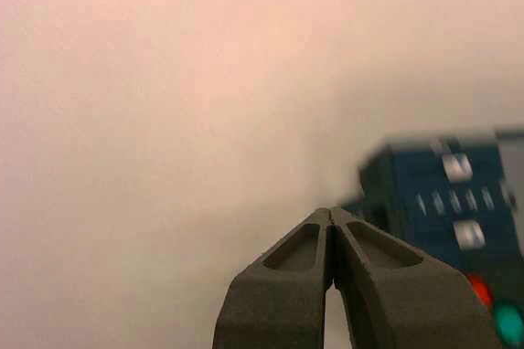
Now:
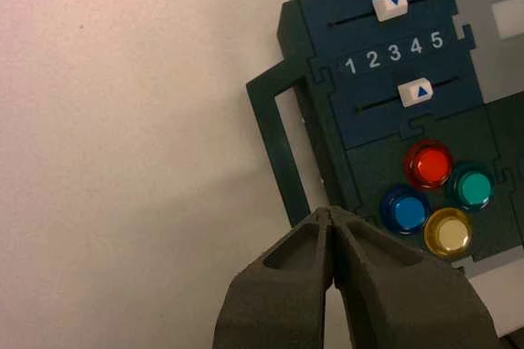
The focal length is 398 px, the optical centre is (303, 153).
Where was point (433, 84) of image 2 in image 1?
[482, 227]
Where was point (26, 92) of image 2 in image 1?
[157, 169]
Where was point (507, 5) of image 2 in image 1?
out of view
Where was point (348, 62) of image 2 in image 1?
[420, 203]
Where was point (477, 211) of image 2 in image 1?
[509, 347]
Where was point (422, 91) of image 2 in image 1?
[473, 231]
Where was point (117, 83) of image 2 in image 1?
[226, 178]
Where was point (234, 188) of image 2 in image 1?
hidden
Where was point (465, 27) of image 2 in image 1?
[511, 195]
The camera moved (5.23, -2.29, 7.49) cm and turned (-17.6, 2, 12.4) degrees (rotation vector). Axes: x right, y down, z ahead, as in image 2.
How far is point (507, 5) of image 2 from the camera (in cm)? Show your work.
In image 1: out of view, so can't triangulate
Estimated depth ≈ 26.2 cm
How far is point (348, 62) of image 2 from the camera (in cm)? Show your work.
In image 1: (420, 203)
Lens distortion: small
With the camera's turn undone = (420, 203) rotated by (17.6, -2, -12.4) degrees = (402, 55)
Disparity in x = 402 - 348 = 54 px
Pixels from centre = 402 - 303 = 99 px
Depth = (focal length × move right - pixels from centre × move ahead) / disparity = (398 × 5.23 - 99 × 7.49) / 54 = (2081.54 - 741.51) / 54 = 1340.03 / 54 = 24.8 cm
